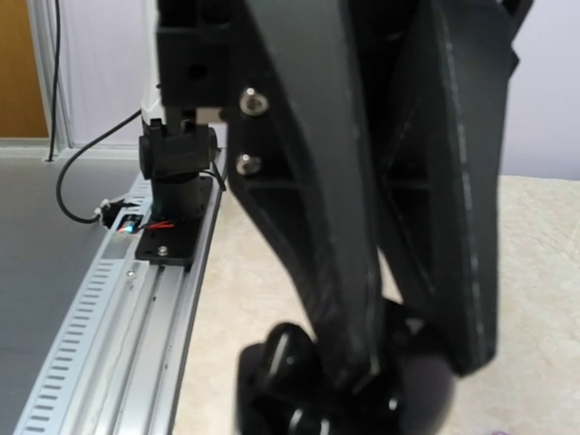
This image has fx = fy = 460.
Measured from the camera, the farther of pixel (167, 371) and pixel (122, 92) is pixel (122, 92).
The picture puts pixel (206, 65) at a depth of 11 cm.
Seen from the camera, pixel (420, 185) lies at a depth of 11 cm.
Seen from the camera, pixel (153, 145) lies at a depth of 49 cm.
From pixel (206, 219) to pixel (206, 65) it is 49 cm.
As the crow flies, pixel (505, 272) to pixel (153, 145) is 44 cm.
